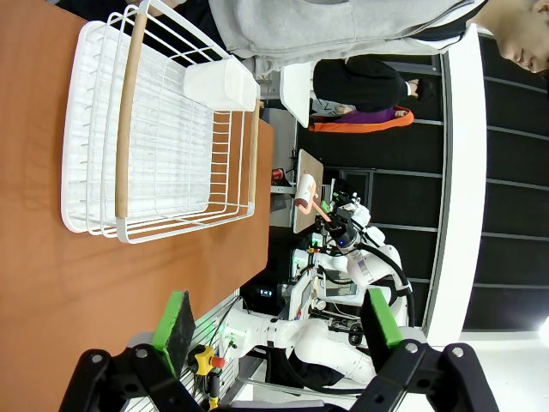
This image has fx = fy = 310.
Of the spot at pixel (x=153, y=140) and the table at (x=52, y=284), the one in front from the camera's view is the table at (x=52, y=284).
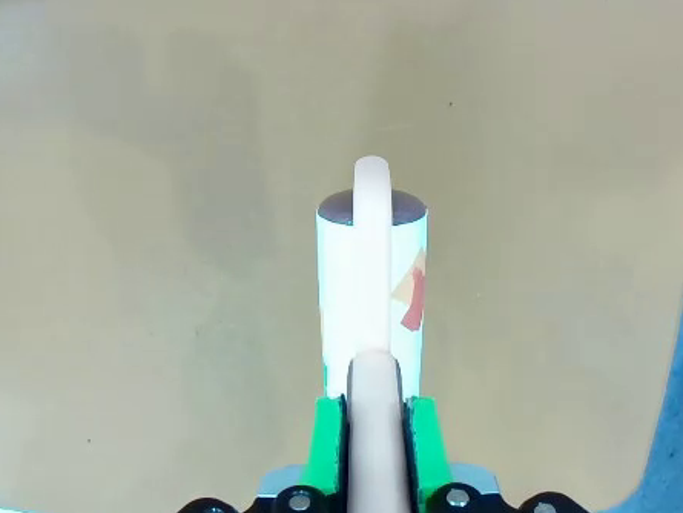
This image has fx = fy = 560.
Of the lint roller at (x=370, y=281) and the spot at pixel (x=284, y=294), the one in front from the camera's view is the lint roller at (x=370, y=281).
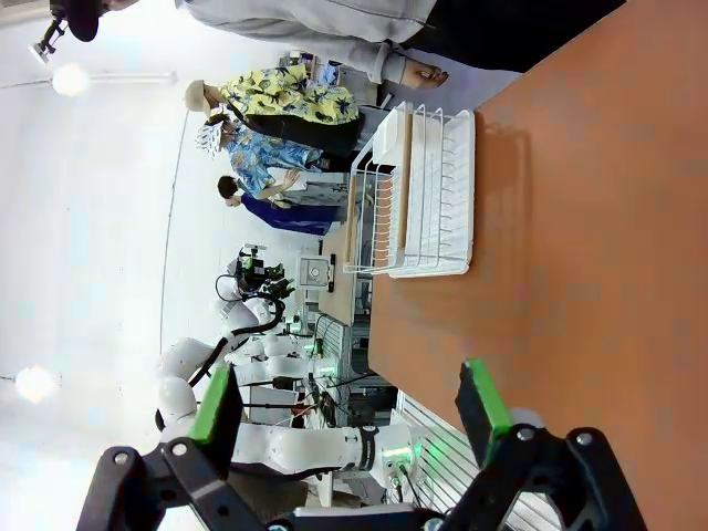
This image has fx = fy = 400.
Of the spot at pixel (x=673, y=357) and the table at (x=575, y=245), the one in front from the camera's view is the spot at pixel (x=673, y=357).
